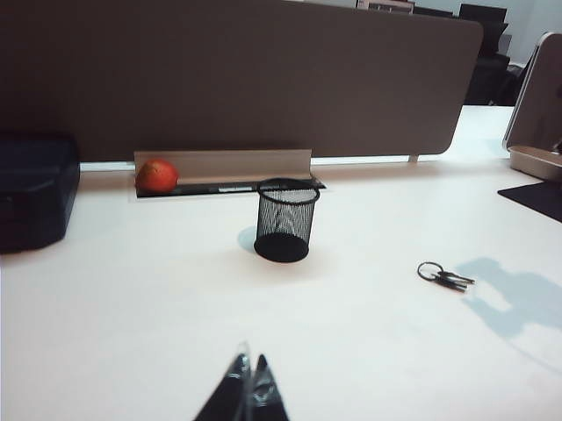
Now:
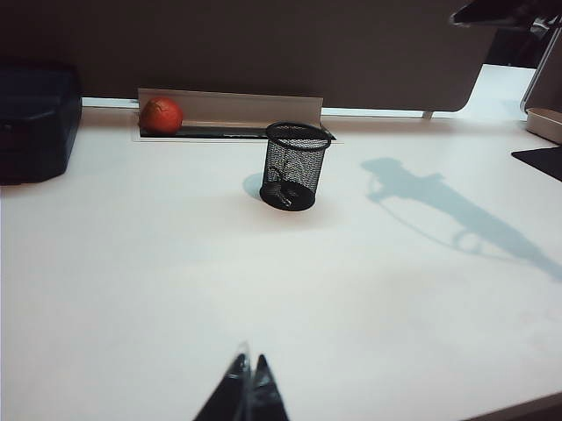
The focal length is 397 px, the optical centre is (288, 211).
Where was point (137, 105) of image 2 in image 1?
[134, 167]
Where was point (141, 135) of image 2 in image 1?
[138, 196]
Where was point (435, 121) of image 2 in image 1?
[421, 164]
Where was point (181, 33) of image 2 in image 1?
[174, 99]
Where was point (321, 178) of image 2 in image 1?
[314, 229]
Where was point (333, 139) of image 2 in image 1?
[323, 188]
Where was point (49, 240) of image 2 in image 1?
[49, 308]
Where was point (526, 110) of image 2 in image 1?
[508, 149]
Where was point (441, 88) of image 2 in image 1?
[424, 133]
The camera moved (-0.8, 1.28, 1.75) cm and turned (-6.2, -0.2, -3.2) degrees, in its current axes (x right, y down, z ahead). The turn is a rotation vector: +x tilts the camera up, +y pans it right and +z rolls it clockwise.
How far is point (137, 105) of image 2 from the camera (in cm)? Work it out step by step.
Match in image 1: (134, 167)
Lens distortion: small
With the camera's turn undone = (134, 167) rotated by (6.2, 0.2, 3.2) degrees = (137, 114)
Disparity in y = 114 - 105 = 9 px, too small to triangulate
Depth ~ 78.0 cm
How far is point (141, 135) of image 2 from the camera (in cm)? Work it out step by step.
Match in image 1: (138, 196)
Lens distortion: small
With the camera's turn undone = (138, 196) rotated by (6.2, 0.2, 3.2) degrees = (140, 144)
Disparity in y = 144 - 135 = 9 px, too small to triangulate
Depth ~ 69.1 cm
